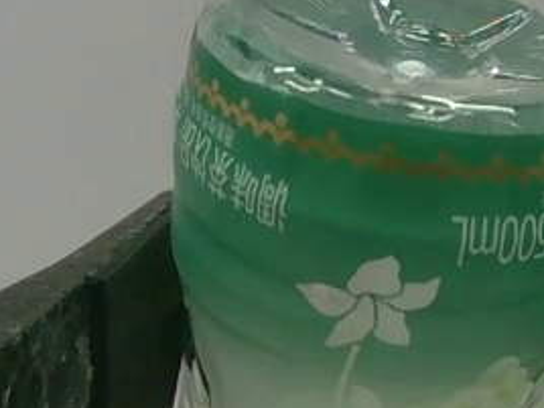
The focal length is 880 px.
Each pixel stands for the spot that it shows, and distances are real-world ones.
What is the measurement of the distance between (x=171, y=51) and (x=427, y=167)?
291 millimetres

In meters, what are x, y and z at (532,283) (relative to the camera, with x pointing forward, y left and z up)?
(0.110, -0.033, -0.010)

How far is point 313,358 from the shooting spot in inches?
4.52

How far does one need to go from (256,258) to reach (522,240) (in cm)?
3.2

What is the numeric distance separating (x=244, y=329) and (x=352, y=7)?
0.050 meters

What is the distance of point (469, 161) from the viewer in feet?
0.325

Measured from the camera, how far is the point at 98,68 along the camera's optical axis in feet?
1.286

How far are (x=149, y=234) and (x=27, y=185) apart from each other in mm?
316

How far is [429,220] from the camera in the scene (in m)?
0.102

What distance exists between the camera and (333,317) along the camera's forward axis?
0.111 m

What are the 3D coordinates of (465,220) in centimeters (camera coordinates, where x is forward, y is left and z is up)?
(10.2, -2.3, -0.2)

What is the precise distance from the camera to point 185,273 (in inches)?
4.84

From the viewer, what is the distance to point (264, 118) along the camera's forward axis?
0.104m

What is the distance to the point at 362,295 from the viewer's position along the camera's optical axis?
108mm

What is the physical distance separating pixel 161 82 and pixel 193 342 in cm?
26.2

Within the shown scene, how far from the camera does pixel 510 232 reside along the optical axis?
4.10 inches

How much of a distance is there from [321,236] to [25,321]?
3.3 cm

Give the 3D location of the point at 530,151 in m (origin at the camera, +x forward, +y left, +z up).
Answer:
(0.101, -0.031, 0.006)
